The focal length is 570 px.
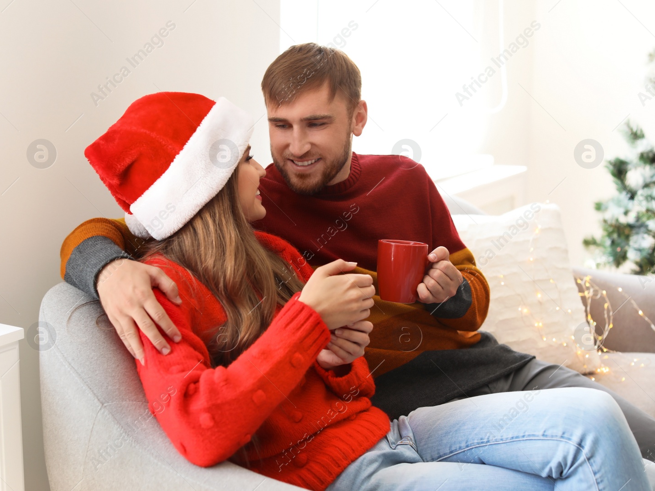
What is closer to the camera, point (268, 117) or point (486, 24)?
point (268, 117)

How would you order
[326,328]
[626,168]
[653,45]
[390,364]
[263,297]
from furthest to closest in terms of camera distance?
[653,45] → [626,168] → [390,364] → [263,297] → [326,328]

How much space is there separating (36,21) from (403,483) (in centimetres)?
110

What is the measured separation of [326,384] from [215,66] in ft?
3.22

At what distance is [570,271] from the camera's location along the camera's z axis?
1.82 meters

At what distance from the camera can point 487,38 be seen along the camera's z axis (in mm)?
3166

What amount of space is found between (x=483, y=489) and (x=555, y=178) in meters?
3.34

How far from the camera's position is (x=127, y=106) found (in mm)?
1352

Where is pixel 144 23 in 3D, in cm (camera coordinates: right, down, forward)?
(-44, -54, 137)

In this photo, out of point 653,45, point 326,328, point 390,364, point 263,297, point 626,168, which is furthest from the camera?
point 653,45

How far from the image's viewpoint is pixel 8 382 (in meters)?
0.95

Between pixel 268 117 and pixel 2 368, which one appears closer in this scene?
pixel 2 368

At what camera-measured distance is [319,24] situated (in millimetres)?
2047

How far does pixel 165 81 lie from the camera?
4.72ft

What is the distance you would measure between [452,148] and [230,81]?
1.67 meters

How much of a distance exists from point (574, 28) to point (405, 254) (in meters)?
3.31

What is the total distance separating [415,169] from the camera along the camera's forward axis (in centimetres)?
157

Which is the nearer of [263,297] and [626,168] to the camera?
[263,297]

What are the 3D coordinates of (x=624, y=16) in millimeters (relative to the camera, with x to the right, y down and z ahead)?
(1811, -1401, 3529)

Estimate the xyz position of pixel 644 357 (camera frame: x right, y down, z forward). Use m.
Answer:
(0.97, 0.34, 1.77)

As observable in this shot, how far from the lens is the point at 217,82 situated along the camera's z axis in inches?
63.4

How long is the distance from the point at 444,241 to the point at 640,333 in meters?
0.81

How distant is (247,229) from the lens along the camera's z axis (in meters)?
1.06
